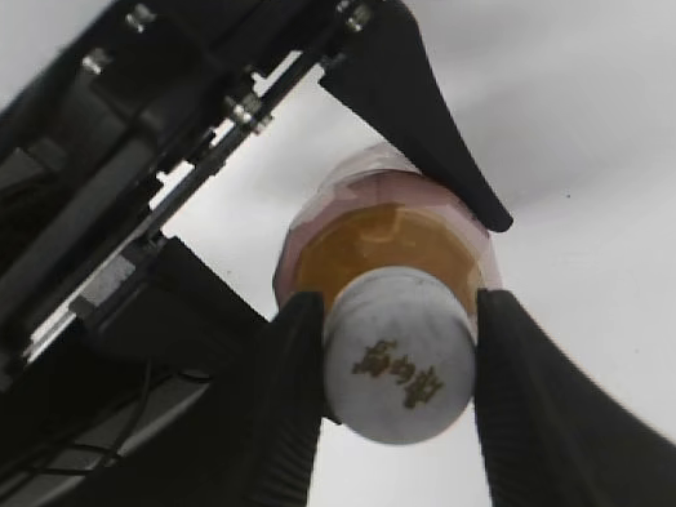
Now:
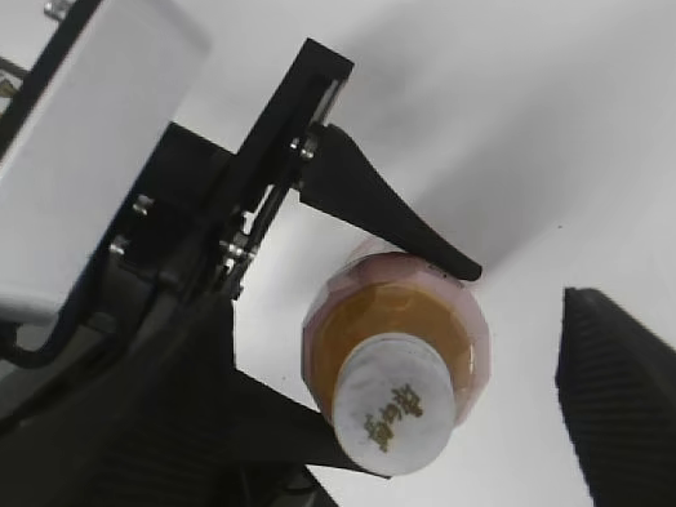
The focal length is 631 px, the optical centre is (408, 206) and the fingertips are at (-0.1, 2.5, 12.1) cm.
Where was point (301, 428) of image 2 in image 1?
[235, 335]
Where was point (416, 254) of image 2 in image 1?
[443, 184]
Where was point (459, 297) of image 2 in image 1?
[485, 247]
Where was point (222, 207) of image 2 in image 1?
[240, 55]
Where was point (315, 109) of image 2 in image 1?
out of view
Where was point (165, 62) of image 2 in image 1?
out of view
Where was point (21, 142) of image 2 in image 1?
out of view
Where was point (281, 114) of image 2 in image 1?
out of view
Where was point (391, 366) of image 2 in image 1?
[412, 309]
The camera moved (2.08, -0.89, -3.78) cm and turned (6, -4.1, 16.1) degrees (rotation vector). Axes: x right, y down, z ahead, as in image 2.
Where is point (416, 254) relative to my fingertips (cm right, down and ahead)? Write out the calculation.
Same point in image 1: (443, 184)
Lens distortion: small
Without the rotation = (443, 184) rotated by (-6, 4.1, -16.1) degrees = (490, 234)
Parallax in x = 490 − 416 = 74 px
Pixels from centre = 490 − 408 = 82 px
Depth = (focal length × move right − pixels from centre × move ahead) / parallax = (631 × 2.08 − 82 × (-3.78)) / 74 = (1312.48 − (-309.96)) / 74 = 1622.44 / 74 = 21.9 cm
Right of the camera = (x − centre x) × depth / focal length = (416 − 408) × 21.9 / 631 = 0.3 cm
Down from the camera = (y − centre y) × depth / focal length = (254 − 206) × 21.9 / 631 = 1.7 cm
From the fingertips = (right, down, depth) − fingertips = (0.3, 1.7, 21.9) − (-0.1, 2.5, 12.1) = (0.4, -0.8, 9.8) cm
If I closed now, would that point be between the fingertips? no
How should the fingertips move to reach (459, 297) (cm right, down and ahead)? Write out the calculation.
Same point in image 1: (485, 247)
Lens distortion: small
Without the rotation = (485, 247) rotated by (-6, 4.1, -16.1) degrees = (550, 284)
Parallax in x = 550 − 459 = 91 px
Pixels from centre = 550 − 408 = 142 px
Depth = (focal length × move right − pixels from centre × move ahead) / parallax = (631 × 2.08 − 142 × (-3.78)) / 91 = (1312.48 − (-536.76)) / 91 = 1849.24 / 91 = 20.3 cm
Right of the camera = (x − centre x) × depth / focal length = (459 − 408) × 20.3 / 631 = 1.6 cm
Down from the camera = (y − centre y) × depth / focal length = (297 − 206) × 20.3 / 631 = 2.9 cm
From the fingertips = (right, down, depth) − fingertips = (1.6, 2.9, 20.3) − (-0.1, 2.5, 12.1) = (1.7, 0.4, 8.2) cm
If I closed now, would that point be between the fingertips? no
